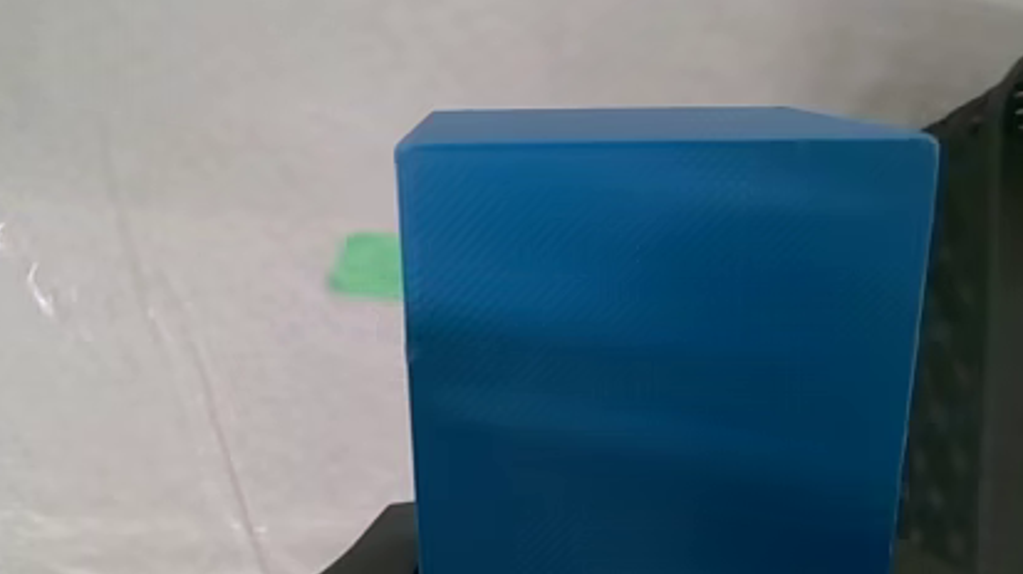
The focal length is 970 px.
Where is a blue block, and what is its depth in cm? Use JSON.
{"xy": [665, 300], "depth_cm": 7.4}
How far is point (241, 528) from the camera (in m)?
0.269
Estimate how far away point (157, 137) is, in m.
0.268
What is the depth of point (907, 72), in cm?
32.4
